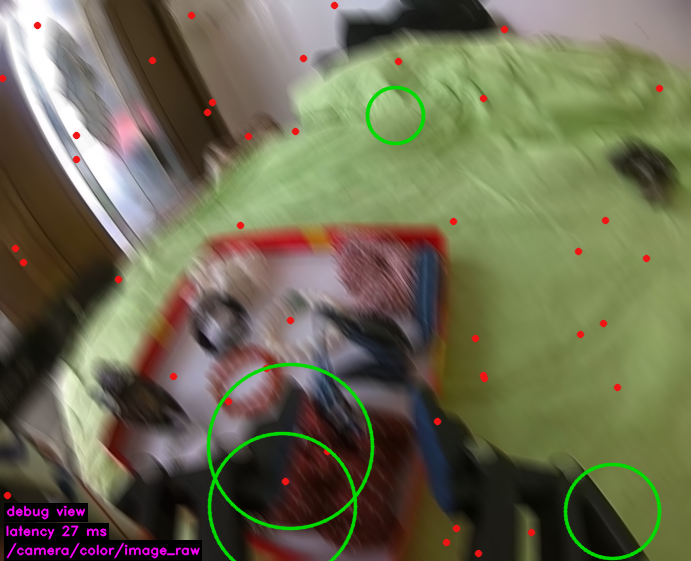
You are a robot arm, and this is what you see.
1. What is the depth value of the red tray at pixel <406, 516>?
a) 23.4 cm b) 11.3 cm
b)
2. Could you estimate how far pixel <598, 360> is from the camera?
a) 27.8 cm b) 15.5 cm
b)
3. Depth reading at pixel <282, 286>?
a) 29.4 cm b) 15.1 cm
a)
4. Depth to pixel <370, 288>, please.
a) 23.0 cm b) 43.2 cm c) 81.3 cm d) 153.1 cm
a)
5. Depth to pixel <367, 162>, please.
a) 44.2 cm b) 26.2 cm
a)
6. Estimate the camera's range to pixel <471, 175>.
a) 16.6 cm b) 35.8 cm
b)
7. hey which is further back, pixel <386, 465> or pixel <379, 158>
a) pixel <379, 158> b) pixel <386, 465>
a)
